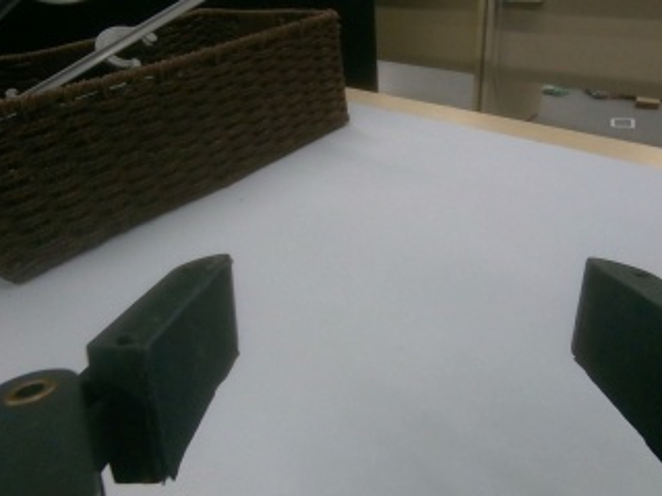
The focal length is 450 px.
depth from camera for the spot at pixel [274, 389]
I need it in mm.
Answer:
241 millimeters
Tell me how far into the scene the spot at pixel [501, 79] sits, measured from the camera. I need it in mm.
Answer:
1650 millimeters
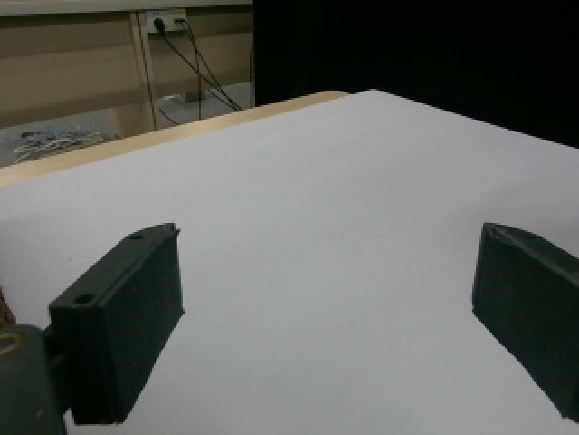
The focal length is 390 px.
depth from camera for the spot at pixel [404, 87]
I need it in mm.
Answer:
1122 millimeters
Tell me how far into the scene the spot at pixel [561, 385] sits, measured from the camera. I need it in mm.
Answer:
72 millimeters
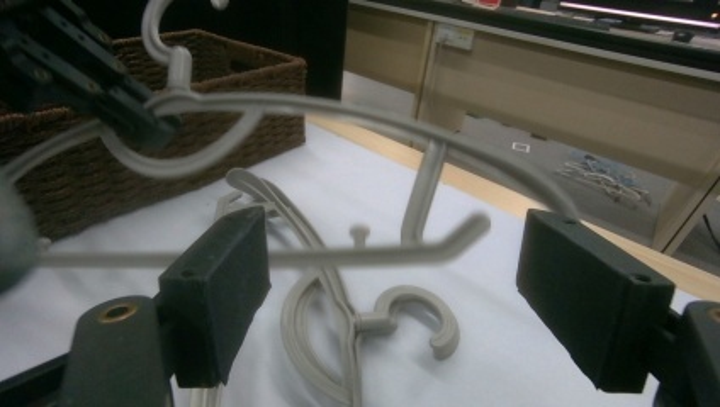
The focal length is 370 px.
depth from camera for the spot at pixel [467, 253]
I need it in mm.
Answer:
385 millimeters
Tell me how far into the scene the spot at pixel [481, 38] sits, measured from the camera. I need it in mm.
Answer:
1500 millimeters
